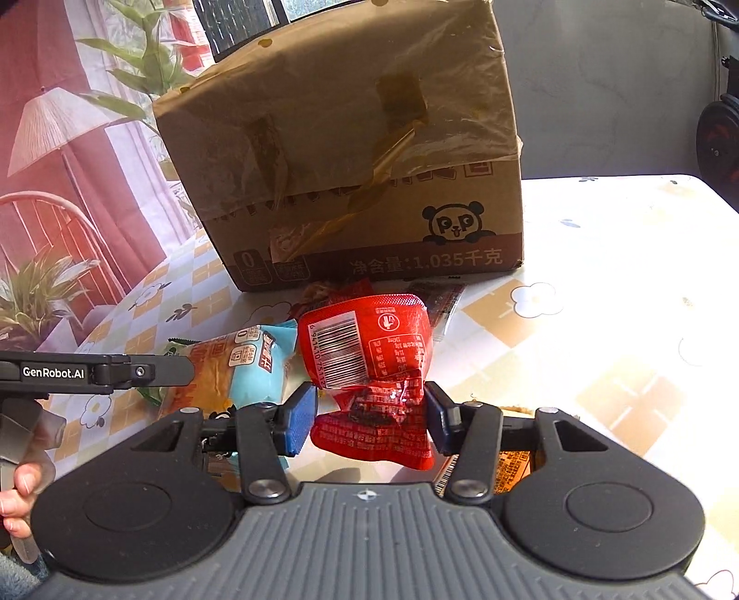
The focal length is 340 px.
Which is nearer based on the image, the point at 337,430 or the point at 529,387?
the point at 337,430

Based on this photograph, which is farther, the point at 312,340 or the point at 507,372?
the point at 507,372

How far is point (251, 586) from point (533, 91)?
1.548 m

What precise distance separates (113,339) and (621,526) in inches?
20.81

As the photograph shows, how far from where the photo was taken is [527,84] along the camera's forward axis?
106.8 centimetres

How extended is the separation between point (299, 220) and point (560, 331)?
21.2 cm

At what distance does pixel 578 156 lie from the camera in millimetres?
1209

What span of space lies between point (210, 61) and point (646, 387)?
1.012m

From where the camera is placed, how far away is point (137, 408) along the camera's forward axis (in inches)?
10.30

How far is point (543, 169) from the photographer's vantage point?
129.8cm

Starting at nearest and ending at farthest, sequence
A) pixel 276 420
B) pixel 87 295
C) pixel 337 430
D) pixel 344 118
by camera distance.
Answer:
pixel 276 420
pixel 337 430
pixel 344 118
pixel 87 295

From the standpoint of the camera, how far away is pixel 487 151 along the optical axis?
206mm

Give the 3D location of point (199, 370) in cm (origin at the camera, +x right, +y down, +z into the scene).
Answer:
(-11.3, 4.5, 21.3)

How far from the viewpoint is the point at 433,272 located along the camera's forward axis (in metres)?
0.284

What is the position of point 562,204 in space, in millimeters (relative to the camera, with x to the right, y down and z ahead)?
(217, -111, 326)

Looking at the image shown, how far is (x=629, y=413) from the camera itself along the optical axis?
14.0 cm

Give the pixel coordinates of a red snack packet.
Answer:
[370, 351]

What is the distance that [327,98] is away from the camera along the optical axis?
20.4 centimetres
